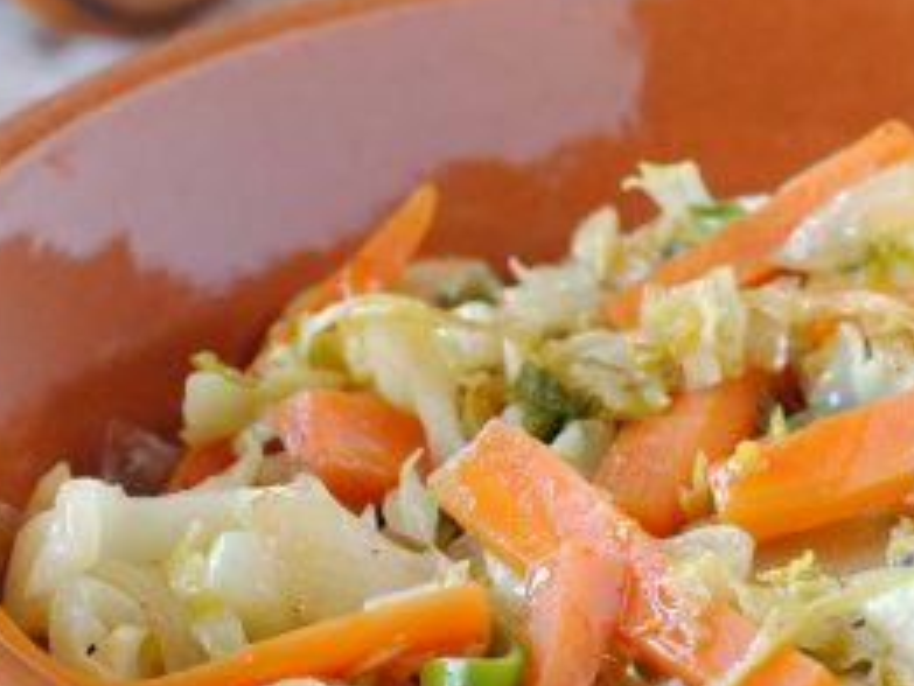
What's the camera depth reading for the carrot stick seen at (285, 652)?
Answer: 46.4 cm
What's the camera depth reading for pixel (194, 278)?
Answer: 55.5 cm
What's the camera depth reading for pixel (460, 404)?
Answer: 51.9 cm
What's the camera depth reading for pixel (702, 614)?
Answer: 46.1 cm
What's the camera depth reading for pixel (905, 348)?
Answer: 50.5 cm
